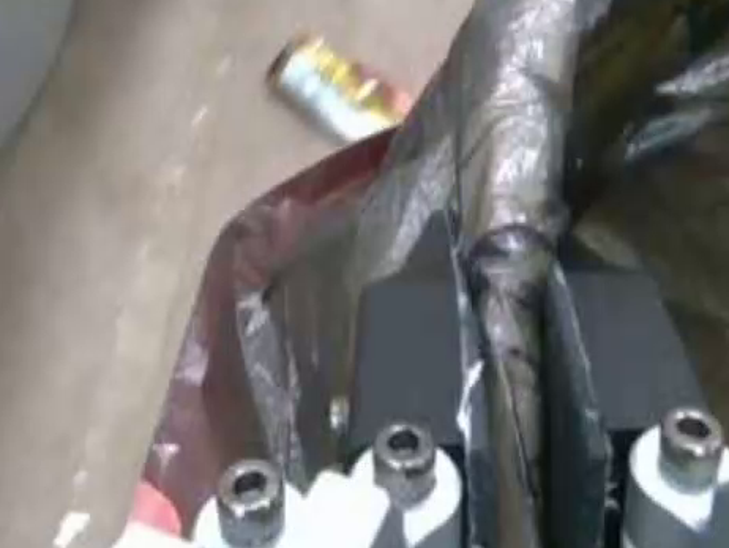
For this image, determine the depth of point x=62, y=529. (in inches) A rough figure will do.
That's 22 inches.
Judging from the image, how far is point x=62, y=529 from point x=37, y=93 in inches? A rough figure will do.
It's about 13 inches.
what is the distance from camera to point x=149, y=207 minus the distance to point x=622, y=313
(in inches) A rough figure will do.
Looks like 25 inches.
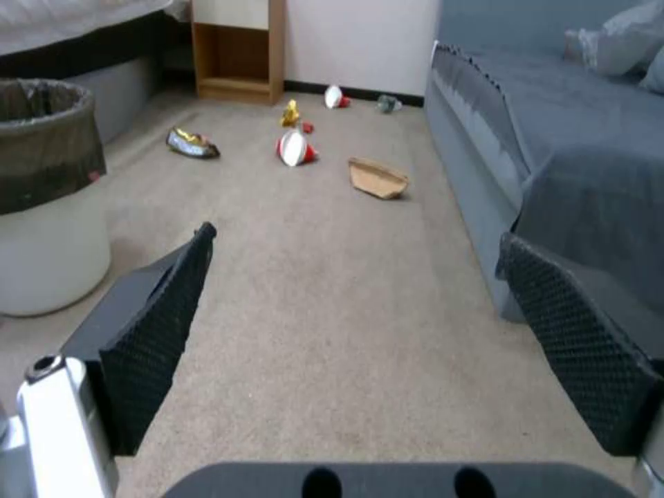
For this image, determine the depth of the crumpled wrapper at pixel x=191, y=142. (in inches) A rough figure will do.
That's 45 inches.
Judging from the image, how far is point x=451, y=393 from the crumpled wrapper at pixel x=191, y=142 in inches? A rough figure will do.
It's about 40 inches.
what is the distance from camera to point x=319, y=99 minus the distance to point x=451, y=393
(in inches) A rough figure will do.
Looks like 53 inches.
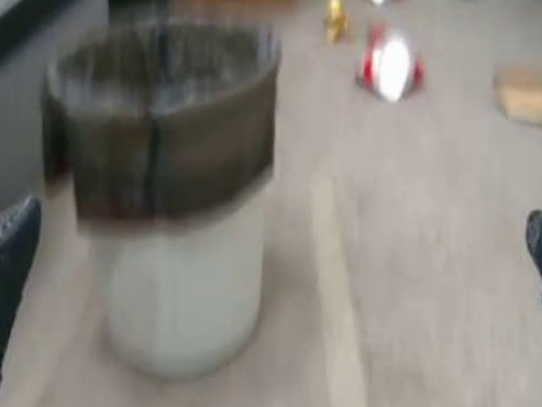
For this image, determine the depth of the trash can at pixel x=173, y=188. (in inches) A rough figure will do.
That's 19 inches.
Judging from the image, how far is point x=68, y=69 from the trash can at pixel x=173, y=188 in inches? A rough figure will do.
It's about 7 inches.
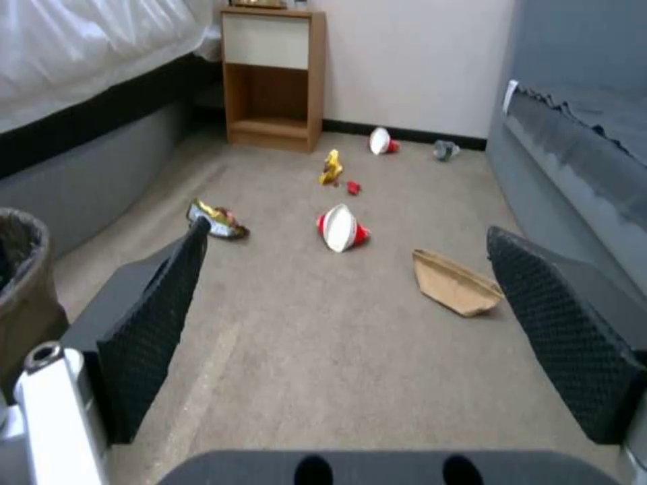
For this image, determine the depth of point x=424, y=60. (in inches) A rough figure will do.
That's 58 inches.
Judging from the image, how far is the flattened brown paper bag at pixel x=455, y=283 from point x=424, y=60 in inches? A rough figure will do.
It's about 40 inches.
